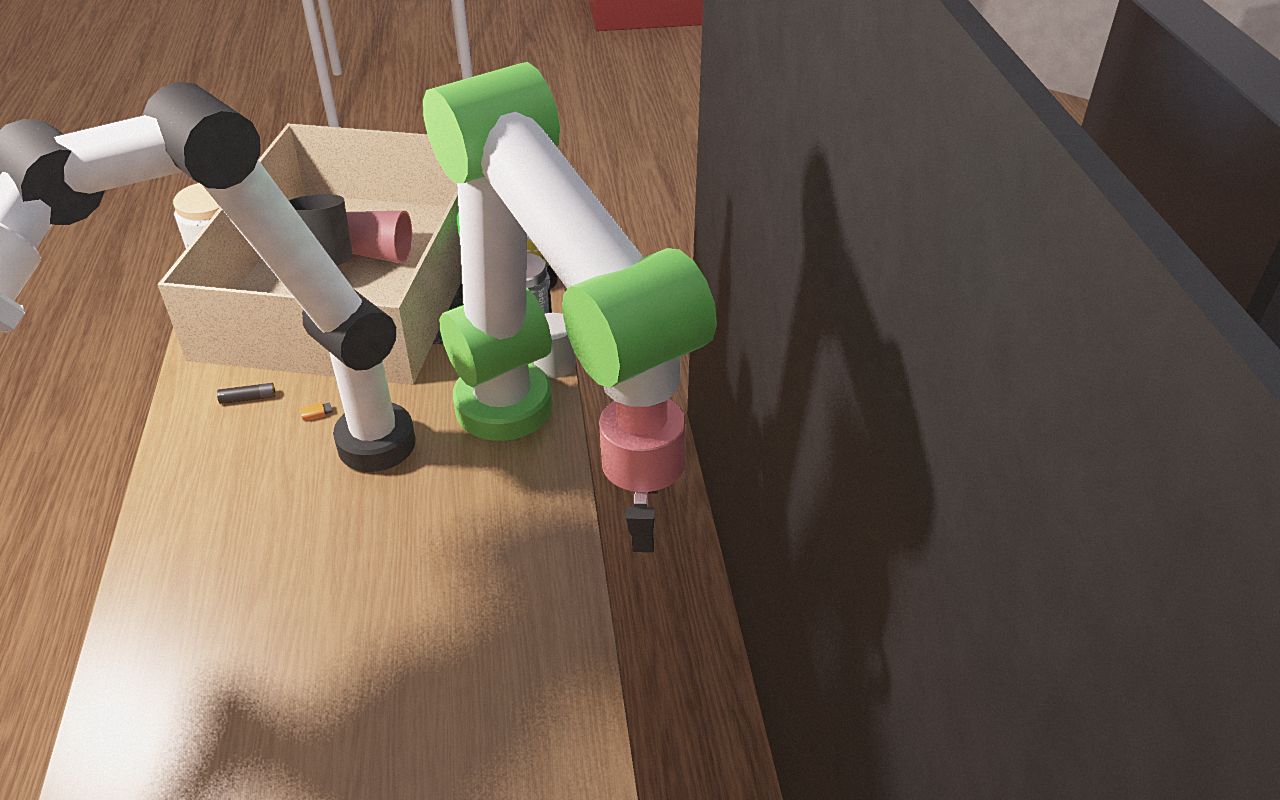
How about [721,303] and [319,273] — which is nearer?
[319,273]

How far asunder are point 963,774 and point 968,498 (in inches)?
9.11

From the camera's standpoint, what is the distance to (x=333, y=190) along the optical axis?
1656 millimetres

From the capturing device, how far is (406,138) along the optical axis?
1575mm

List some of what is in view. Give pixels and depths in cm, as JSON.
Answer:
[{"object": "battery", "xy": [246, 393], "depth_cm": 131.6}, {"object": "cup", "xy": [381, 234], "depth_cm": 148.6}]

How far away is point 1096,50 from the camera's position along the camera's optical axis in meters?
3.085

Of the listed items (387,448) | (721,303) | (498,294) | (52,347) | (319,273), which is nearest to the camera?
(319,273)

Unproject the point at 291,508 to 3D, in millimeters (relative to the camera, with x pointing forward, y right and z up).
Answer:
(1199, -384, -120)

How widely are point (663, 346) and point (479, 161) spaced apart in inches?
10.20

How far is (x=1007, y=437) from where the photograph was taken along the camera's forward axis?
2.358ft

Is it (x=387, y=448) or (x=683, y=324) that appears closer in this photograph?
(x=683, y=324)

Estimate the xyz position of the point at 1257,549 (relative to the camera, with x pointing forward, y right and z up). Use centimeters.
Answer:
(47.7, 27.1, -6.6)

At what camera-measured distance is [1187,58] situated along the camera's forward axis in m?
2.190

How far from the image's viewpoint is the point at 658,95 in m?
3.197

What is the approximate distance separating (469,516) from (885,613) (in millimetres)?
457

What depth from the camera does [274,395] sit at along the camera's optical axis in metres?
1.329

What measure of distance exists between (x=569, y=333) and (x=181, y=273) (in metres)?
0.665

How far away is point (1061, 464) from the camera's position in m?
0.648
